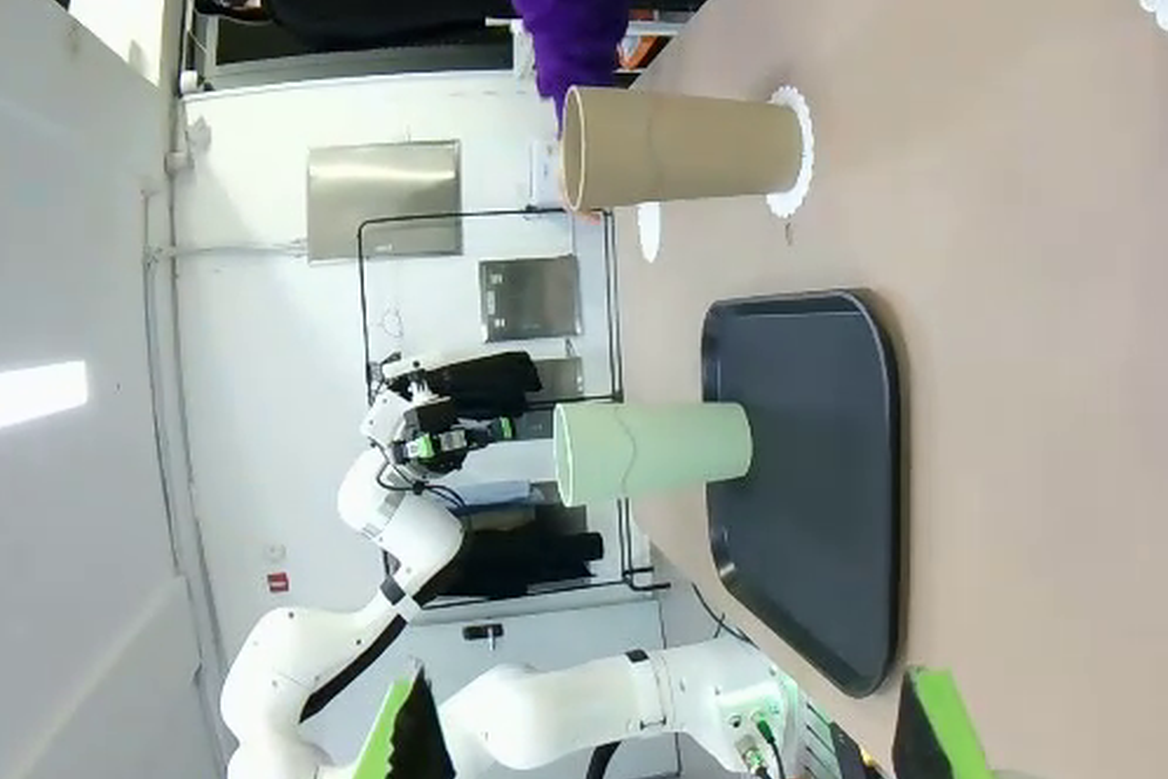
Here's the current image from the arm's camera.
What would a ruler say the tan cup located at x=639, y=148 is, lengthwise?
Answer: 166 millimeters
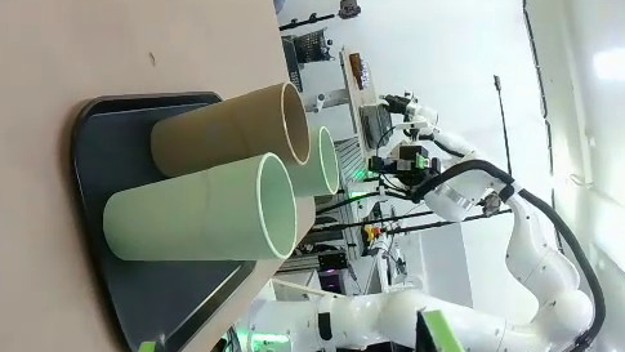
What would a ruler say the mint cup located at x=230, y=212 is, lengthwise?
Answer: 171 millimeters
